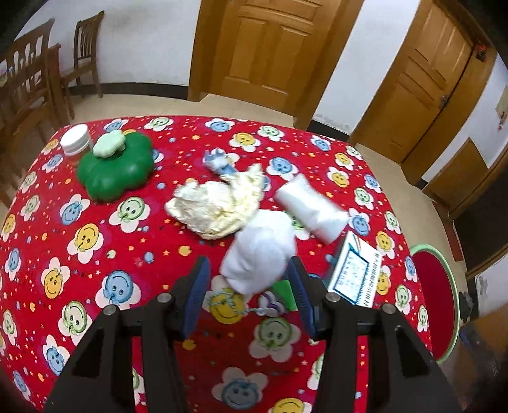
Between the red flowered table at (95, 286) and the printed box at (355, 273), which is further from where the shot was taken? The printed box.
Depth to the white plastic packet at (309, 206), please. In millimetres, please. 172 millimetres, roughly.
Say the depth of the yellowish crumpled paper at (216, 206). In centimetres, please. About 13.3 centimetres from the camera.
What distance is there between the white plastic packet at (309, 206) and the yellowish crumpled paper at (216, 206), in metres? 0.086 metres or so.
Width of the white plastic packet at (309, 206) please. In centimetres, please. Roughly 3.4 centimetres.
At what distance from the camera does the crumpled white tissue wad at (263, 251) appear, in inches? 4.8 inches.
